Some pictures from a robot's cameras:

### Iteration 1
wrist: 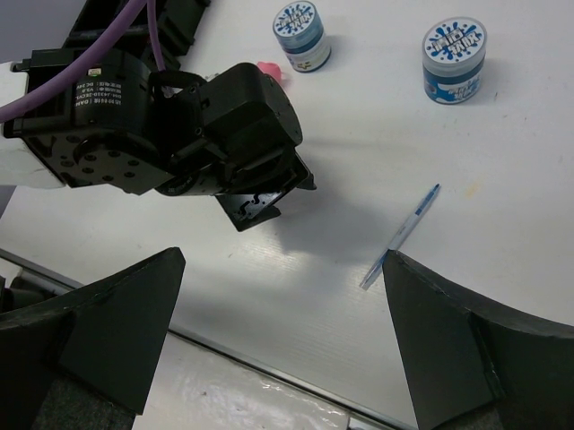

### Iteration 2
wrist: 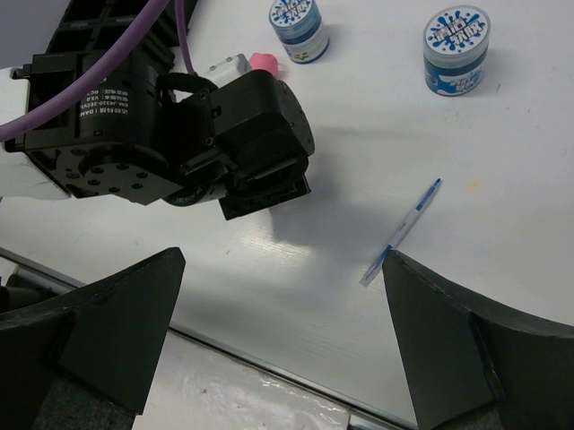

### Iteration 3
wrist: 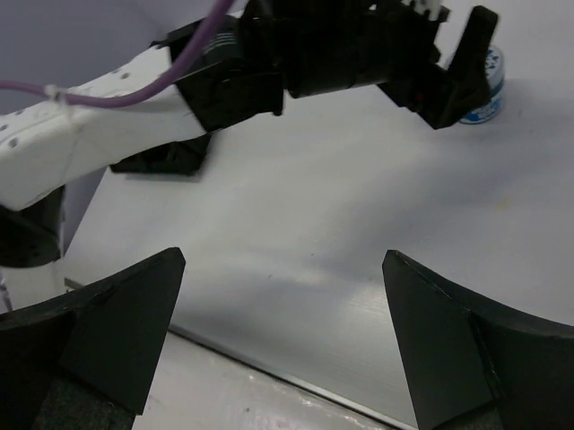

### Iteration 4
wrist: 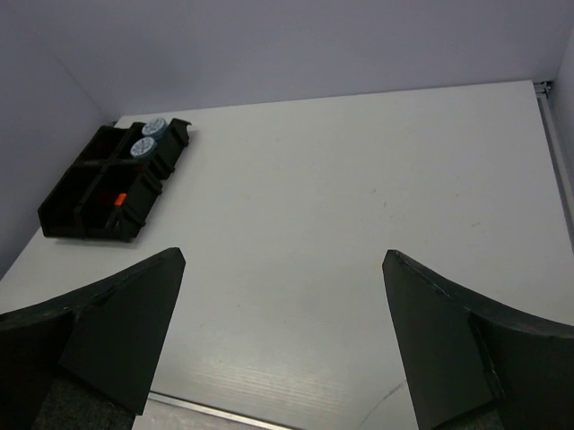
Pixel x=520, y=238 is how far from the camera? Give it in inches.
20.6 inches
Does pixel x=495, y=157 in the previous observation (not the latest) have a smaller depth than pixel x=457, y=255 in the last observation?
yes
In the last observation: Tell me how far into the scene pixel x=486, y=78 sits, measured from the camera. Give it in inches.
29.0 inches
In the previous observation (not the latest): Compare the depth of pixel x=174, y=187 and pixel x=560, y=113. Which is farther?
pixel x=174, y=187
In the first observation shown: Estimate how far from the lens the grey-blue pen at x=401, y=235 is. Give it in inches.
15.4 inches
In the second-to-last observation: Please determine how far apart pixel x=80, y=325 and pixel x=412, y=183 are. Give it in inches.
16.7 inches
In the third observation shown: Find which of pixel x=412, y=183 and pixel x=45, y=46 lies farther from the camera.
pixel x=45, y=46
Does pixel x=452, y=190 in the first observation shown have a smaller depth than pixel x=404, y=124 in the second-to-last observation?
yes
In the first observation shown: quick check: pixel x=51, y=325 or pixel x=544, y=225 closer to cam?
pixel x=51, y=325
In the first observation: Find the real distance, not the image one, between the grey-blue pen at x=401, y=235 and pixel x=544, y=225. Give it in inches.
5.4 inches
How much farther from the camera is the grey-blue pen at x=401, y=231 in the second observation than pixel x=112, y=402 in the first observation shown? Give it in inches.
11.5 inches
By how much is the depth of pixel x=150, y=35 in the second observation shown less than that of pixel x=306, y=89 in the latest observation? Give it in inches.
12.1 inches
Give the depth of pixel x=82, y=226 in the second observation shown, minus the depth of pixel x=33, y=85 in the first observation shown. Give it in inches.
15.1 inches
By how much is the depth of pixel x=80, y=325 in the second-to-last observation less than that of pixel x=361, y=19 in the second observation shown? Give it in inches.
16.2 inches
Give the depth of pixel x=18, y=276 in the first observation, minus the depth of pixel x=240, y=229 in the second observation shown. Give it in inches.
5.5 inches
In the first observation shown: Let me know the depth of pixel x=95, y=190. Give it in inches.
24.2 inches
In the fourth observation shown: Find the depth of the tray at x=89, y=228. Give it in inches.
29.1 inches
